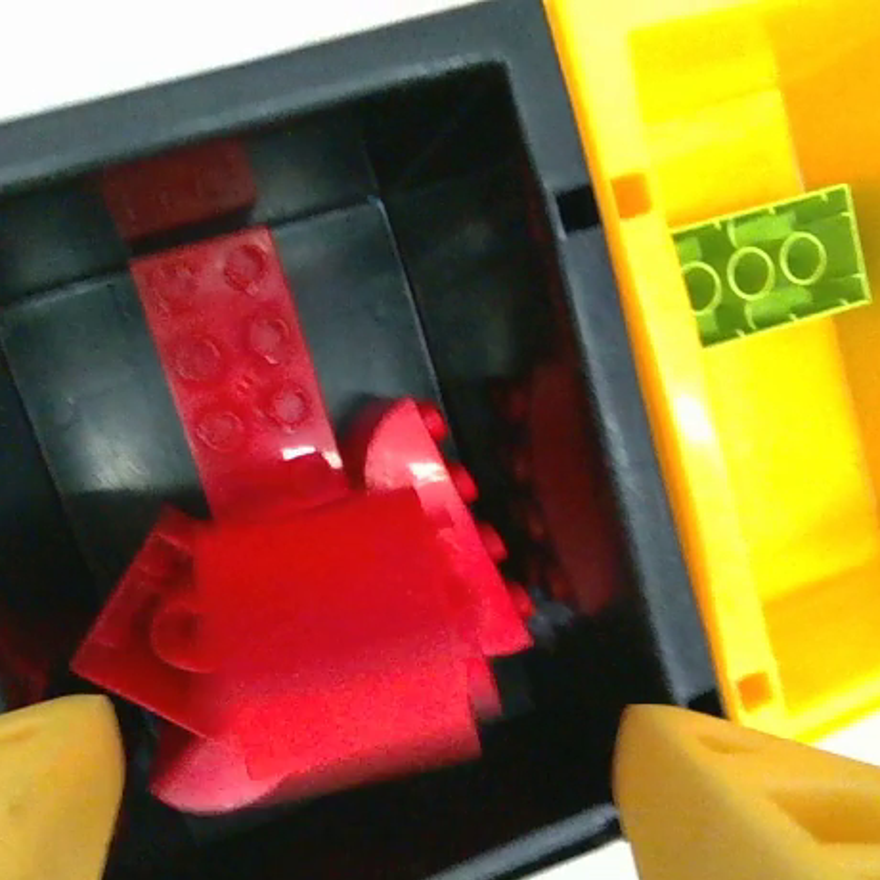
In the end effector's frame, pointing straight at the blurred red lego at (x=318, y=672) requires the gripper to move down.
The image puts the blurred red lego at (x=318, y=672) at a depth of 5.5 inches.
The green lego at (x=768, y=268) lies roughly 6.4 inches from the fingertips.
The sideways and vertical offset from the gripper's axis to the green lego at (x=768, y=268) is 4.0 inches right and 1.3 inches up.
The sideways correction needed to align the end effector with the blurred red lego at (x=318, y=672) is 0.4 inches left.
